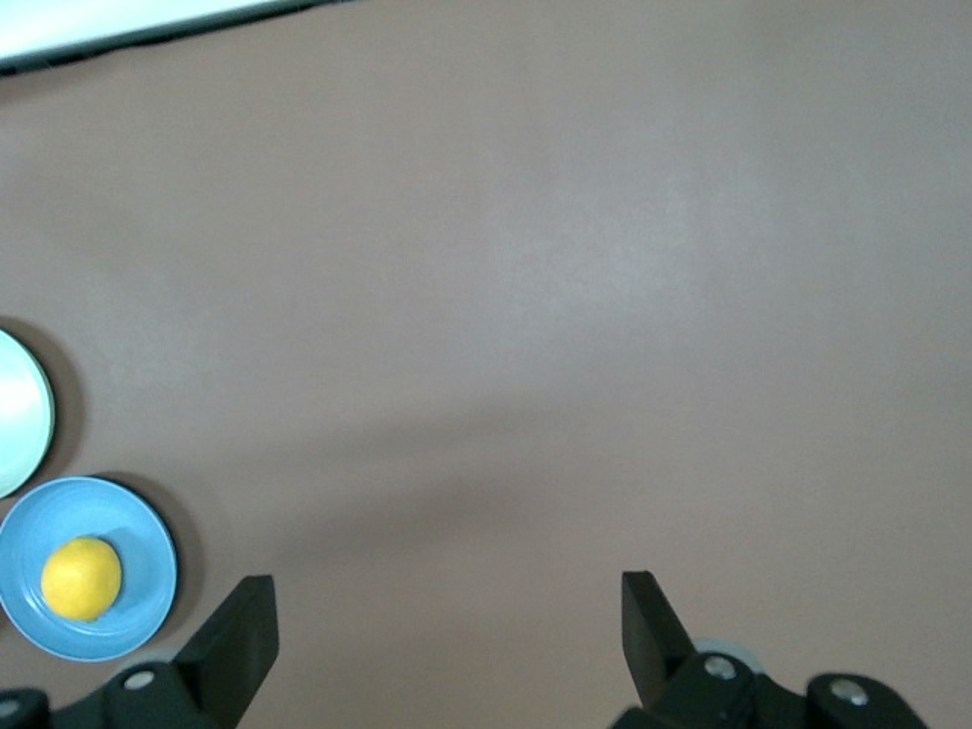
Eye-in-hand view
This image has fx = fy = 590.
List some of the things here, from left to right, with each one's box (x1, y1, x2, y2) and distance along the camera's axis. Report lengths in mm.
1. blue plate: [0, 477, 178, 662]; 628 mm
2. blue plate: [0, 330, 55, 498]; 623 mm
3. yellow lemon: [41, 538, 122, 621]; 580 mm

